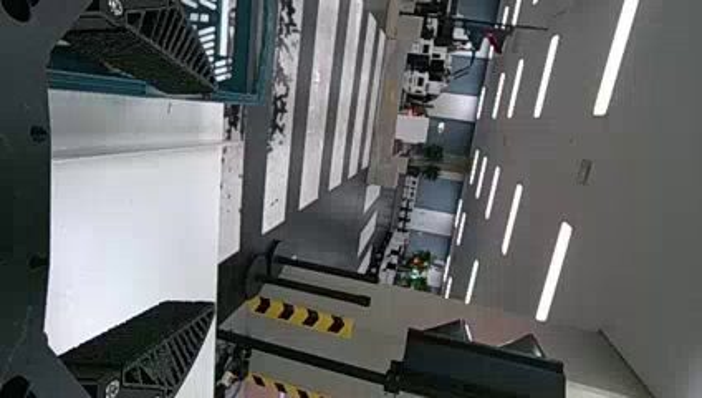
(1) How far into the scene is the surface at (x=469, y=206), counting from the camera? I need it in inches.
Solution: About 459.8 in
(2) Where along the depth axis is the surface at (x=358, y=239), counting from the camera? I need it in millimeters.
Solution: About 6909 mm
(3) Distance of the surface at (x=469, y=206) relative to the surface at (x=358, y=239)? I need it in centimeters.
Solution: About 606.1 cm
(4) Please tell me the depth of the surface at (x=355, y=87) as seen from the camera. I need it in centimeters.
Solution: About 464.6 cm
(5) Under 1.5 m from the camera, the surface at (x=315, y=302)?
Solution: No
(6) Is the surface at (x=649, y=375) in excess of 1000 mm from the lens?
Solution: Yes
